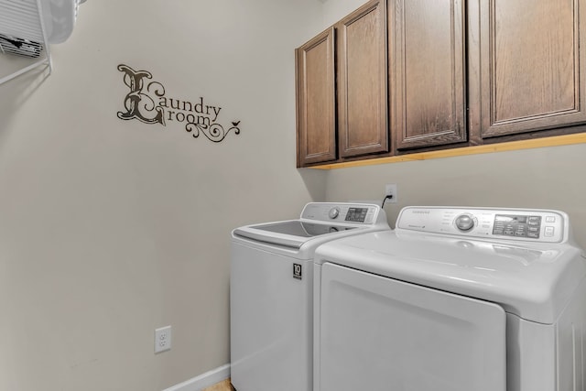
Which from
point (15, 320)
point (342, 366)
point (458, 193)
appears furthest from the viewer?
point (458, 193)

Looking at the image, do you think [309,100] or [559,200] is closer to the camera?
[559,200]

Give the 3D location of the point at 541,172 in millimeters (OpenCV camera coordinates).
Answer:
(1099, -101, 1225)

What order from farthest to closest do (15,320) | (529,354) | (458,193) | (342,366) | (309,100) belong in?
1. (309,100)
2. (458,193)
3. (15,320)
4. (342,366)
5. (529,354)

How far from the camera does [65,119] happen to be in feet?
4.07

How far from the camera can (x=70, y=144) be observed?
1253 millimetres

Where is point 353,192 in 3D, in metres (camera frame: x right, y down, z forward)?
(0.44, -0.02, 2.02)

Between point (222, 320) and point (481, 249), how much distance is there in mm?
1416

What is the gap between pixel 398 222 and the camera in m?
1.42

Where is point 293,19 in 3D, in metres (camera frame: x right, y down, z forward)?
(0.00, -1.28, 2.01)

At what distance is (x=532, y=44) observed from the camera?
987mm

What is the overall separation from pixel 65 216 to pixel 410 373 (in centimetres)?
147

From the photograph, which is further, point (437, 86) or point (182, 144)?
point (182, 144)

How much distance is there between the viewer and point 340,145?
1.69m

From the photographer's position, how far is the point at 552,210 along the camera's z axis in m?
1.09

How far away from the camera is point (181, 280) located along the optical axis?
154cm

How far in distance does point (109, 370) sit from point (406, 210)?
167 cm

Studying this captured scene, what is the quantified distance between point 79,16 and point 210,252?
1.31 m

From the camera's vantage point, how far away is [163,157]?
1496 millimetres

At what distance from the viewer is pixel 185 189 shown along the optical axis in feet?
5.11

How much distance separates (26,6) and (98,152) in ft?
1.92

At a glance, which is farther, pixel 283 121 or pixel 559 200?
pixel 283 121

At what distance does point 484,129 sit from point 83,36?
1.80m
